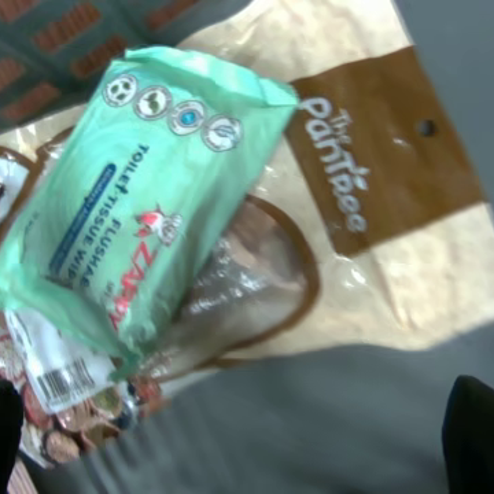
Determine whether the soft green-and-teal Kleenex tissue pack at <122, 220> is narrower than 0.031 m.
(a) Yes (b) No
b
